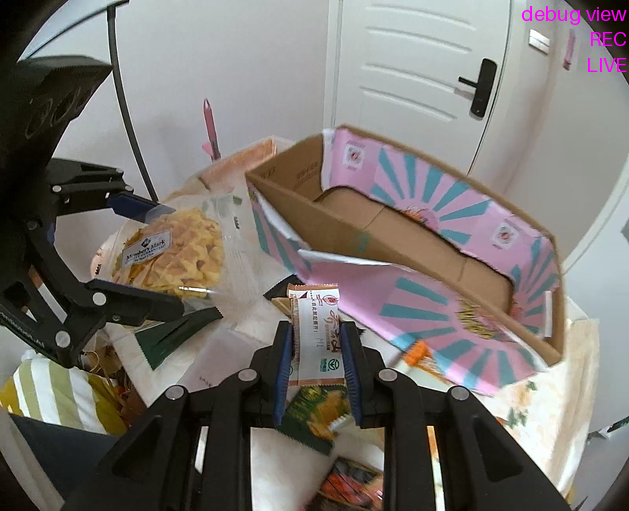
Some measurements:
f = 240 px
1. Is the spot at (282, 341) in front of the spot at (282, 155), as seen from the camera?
Yes.
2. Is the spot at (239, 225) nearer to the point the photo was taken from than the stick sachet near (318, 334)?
No.
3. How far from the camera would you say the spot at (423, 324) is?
6.9 in.
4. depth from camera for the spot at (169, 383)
6.9 in.
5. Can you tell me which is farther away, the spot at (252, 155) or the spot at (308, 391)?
The spot at (252, 155).
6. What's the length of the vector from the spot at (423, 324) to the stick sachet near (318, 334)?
4.1 in.
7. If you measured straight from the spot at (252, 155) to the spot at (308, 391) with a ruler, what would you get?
15.1 in.
